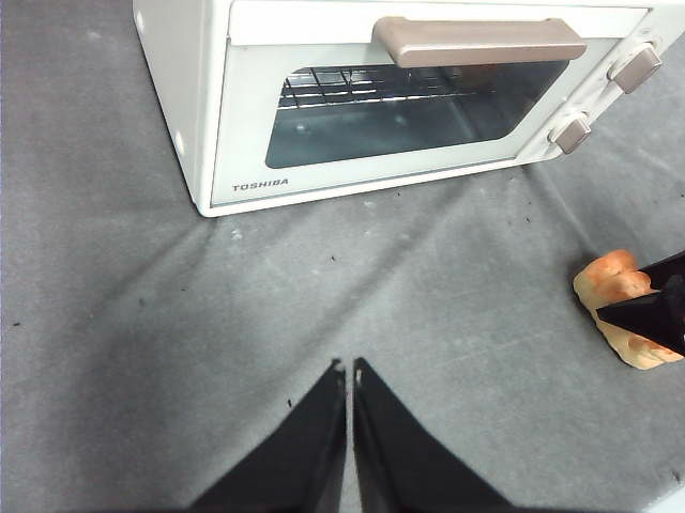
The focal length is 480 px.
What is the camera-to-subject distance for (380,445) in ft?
0.260

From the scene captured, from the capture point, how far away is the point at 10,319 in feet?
0.992

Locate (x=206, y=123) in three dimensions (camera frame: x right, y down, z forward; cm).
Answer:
(-7.9, -7.3, 26.6)

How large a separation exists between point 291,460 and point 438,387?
308 millimetres

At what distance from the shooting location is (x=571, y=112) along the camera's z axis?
1.395ft

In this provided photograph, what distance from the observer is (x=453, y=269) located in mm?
426

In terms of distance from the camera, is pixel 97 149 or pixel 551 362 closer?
pixel 97 149

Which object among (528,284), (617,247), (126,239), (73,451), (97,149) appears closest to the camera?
(73,451)

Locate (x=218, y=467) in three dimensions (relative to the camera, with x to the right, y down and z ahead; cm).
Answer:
(-8.0, 12.8, 29.7)

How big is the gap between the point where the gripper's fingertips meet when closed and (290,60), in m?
0.175

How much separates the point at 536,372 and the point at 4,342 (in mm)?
379

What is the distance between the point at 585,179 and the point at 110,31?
1.659 ft

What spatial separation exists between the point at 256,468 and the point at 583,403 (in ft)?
1.294

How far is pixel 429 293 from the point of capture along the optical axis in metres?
0.407

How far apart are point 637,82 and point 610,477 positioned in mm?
308

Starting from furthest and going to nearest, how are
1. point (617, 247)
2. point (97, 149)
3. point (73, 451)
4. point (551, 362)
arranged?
point (617, 247)
point (551, 362)
point (97, 149)
point (73, 451)

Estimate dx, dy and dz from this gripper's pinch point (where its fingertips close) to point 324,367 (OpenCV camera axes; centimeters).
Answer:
(-1.8, 5.2, 21.6)

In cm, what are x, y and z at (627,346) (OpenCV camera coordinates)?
(23.3, 7.6, 41.2)

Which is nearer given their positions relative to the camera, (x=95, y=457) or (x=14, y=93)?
(x=95, y=457)

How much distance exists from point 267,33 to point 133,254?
0.641 ft

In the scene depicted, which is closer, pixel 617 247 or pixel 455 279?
pixel 455 279

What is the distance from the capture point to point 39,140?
1.209 feet

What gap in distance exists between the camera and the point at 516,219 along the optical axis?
48.1 centimetres

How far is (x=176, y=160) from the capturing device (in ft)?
1.300

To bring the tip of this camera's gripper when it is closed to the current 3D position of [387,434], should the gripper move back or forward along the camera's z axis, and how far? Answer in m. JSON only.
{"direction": "back", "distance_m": 0.051}

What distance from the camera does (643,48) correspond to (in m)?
0.368

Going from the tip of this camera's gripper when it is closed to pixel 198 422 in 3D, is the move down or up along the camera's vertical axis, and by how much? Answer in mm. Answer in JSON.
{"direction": "down", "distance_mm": 77}
